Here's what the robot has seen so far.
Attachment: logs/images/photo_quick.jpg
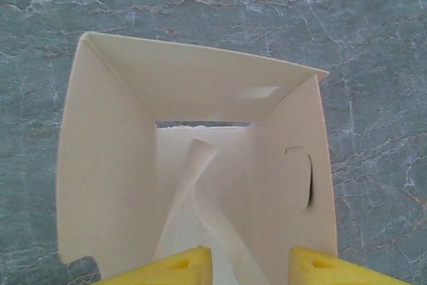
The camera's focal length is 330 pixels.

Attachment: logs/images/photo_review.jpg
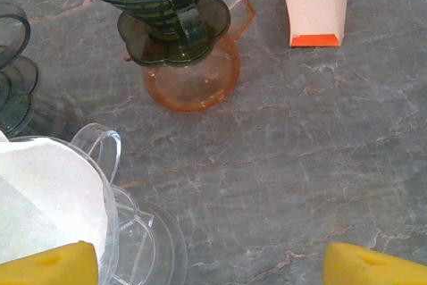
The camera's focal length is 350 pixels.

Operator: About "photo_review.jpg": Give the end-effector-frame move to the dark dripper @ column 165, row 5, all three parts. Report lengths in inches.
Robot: left 1.1, up 1.8 and forward 6.6
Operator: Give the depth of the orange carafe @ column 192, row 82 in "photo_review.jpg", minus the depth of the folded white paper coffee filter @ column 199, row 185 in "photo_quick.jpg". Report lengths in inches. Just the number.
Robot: 6.8
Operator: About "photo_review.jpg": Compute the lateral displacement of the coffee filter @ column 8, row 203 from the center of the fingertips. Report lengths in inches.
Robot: left 4.1
